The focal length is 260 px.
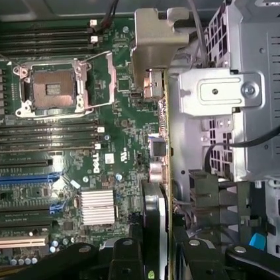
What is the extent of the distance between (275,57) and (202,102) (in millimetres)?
90

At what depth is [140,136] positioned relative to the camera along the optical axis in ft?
1.15

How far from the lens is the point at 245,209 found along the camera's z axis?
10.66 inches

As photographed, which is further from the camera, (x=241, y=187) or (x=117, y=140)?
(x=117, y=140)

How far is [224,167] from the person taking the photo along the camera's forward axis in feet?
1.00

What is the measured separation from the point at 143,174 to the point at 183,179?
0.06 meters

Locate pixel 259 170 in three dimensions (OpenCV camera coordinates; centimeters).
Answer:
(12.5, 3.2, 27.0)

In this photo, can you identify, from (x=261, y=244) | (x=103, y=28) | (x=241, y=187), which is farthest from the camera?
(x=103, y=28)

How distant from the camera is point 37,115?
1.136ft

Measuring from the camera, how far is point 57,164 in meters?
0.35

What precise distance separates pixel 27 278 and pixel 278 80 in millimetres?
287

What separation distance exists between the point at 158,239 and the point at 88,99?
25.4 centimetres

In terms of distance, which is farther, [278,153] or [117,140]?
[117,140]

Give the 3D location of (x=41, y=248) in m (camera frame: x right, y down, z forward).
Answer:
(-0.132, 0.146, 0.345)

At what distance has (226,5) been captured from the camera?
276mm

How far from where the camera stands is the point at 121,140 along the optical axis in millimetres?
350

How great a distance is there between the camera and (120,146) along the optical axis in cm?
35.0
